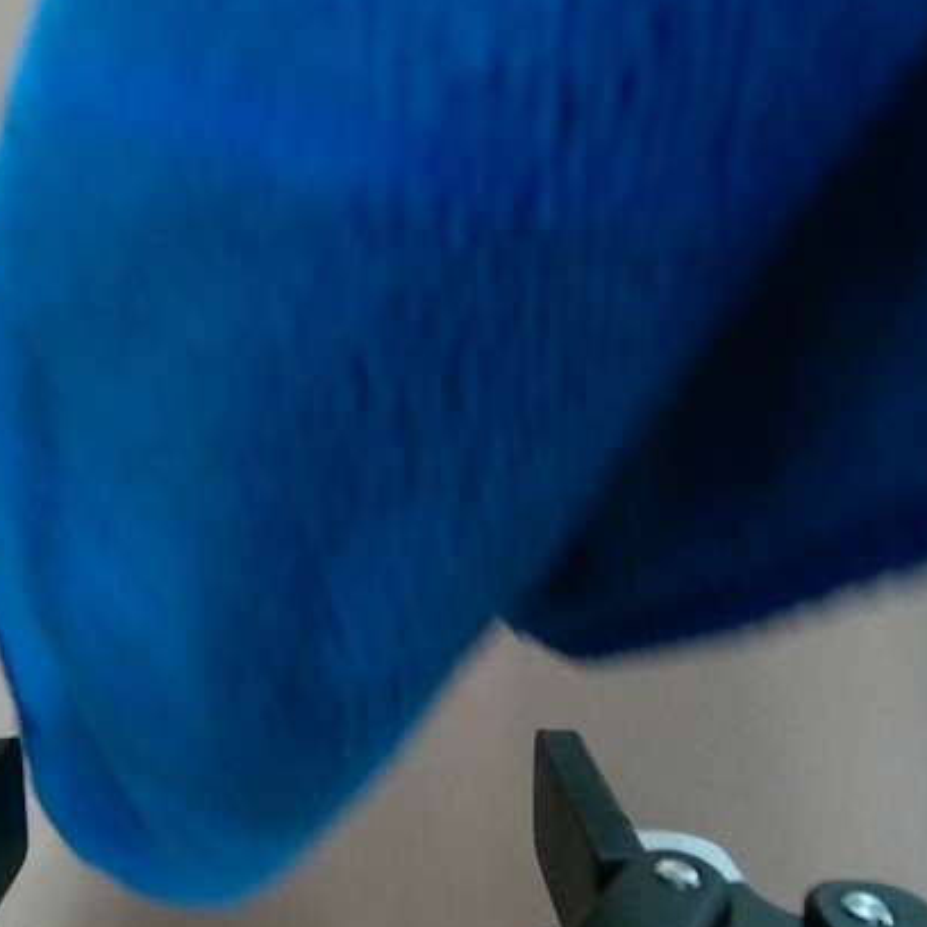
Relative to the end effector, the towel at (546, 251) falls on the right.
